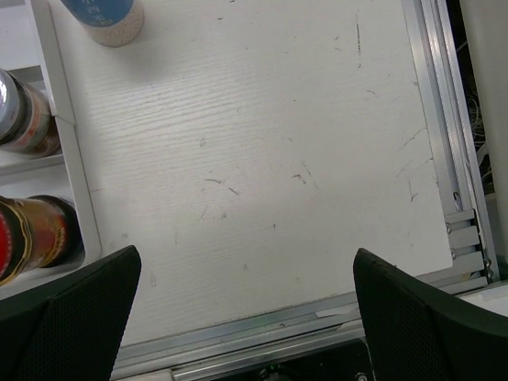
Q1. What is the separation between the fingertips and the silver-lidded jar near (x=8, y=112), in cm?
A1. 21.5 cm in a straight line.

